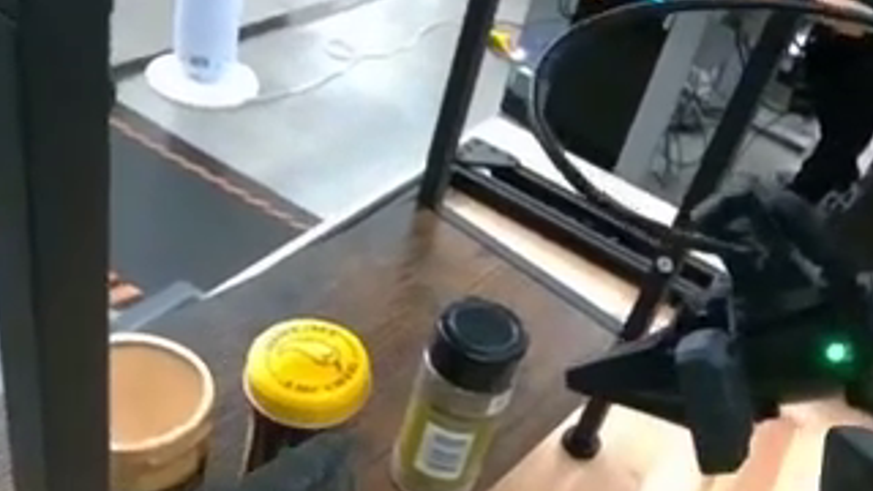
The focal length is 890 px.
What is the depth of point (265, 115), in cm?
253.1
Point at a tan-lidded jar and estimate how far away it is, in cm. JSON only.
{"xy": [162, 385], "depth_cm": 32.6}
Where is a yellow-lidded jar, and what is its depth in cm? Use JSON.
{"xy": [309, 364], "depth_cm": 35.6}
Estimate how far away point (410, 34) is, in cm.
323.7
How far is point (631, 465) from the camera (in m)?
0.681
